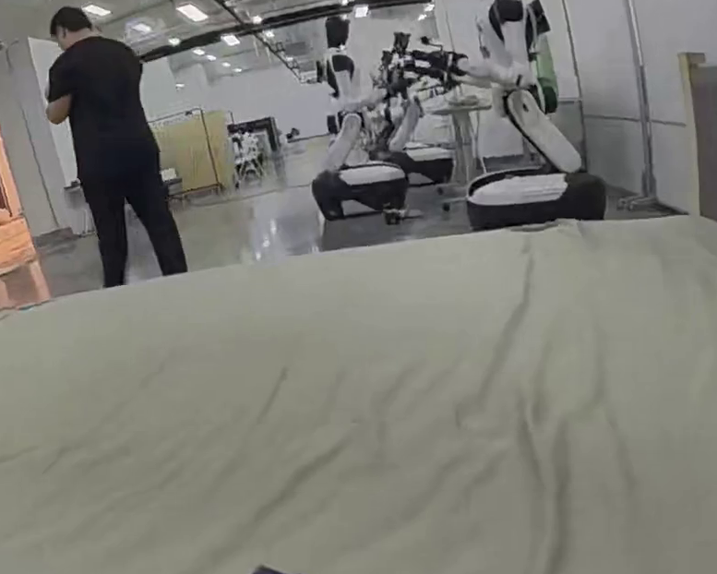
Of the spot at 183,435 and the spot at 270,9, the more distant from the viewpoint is the spot at 270,9.
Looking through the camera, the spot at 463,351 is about 61 cm away.
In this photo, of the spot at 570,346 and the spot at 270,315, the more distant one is the spot at 270,315.
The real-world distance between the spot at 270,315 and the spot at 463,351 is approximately 34 cm.
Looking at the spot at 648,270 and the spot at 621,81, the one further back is the spot at 621,81.
